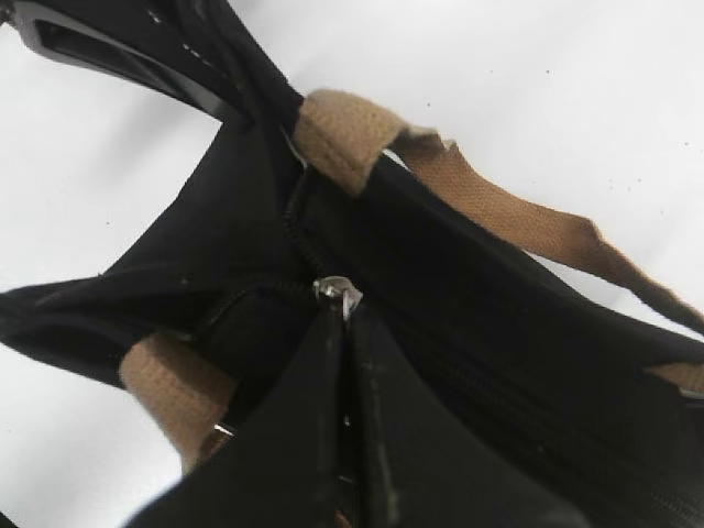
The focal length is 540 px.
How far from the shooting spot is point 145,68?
171 mm

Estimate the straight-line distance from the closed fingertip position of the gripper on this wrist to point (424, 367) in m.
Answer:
0.028

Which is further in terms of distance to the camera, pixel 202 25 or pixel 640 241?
pixel 640 241

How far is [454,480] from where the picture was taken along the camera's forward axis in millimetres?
63

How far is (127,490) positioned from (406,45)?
0.301 meters

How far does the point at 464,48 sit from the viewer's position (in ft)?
1.103

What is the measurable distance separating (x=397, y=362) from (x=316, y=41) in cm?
27.4

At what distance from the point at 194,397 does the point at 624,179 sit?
30.7cm

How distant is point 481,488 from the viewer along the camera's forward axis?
61 mm

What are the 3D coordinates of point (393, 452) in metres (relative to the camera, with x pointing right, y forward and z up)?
(0.005, 0.069, -0.027)

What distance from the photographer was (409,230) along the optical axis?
0.148 m

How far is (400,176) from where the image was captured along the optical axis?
0.501ft

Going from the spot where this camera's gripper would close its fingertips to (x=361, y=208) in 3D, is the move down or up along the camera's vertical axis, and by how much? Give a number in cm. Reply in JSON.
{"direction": "up", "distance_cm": 3.6}

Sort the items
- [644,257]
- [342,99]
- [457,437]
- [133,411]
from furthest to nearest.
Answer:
[644,257] > [133,411] > [342,99] > [457,437]

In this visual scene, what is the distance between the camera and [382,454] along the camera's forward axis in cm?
6.9

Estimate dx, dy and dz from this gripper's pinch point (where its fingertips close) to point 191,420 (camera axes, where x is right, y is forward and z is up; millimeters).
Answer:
(-36, 3, -15)

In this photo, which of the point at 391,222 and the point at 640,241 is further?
the point at 640,241

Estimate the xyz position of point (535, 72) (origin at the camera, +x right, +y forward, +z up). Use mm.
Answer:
(114, 341, 109)

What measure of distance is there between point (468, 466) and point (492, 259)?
0.088 metres

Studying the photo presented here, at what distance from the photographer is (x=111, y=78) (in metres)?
0.313

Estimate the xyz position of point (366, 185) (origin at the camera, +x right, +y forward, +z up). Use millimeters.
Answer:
(3, 146, 16)

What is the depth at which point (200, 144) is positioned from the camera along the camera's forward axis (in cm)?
31.4

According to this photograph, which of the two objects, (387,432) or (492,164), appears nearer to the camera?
(387,432)

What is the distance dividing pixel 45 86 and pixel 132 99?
0.048 meters

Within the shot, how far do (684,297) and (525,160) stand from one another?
130 millimetres

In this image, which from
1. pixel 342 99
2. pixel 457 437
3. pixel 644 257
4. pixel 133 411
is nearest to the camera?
pixel 457 437

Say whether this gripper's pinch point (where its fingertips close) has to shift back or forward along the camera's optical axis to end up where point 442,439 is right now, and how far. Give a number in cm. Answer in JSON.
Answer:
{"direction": "back", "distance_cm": 4.8}
